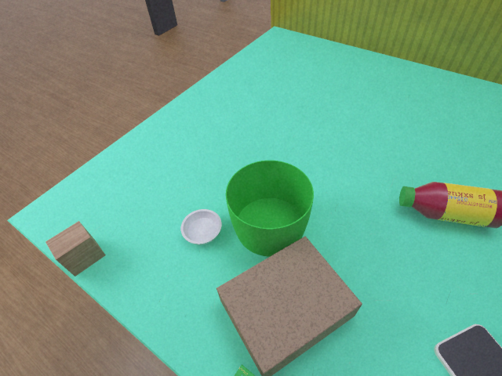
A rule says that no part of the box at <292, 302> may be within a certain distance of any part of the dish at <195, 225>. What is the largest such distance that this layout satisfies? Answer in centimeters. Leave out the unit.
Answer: 8.0
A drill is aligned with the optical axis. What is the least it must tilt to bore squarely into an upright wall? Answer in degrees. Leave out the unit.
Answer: 50
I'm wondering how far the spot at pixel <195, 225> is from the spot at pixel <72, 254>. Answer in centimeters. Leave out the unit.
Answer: 16.9
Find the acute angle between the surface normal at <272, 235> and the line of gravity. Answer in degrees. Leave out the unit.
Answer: 89
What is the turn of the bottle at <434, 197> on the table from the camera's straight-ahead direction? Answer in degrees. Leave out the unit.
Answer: 73
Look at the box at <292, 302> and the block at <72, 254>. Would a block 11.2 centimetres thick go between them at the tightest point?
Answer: yes
